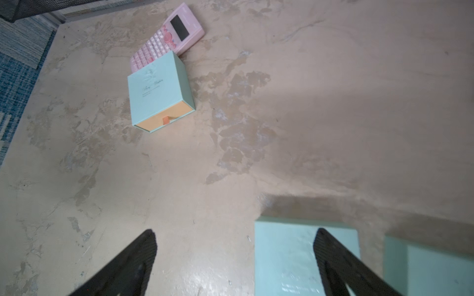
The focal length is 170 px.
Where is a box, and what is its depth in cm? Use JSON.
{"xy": [162, 102], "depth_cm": 25.4}
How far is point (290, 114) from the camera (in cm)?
22.7
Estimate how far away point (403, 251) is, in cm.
14.2
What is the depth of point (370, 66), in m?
0.211
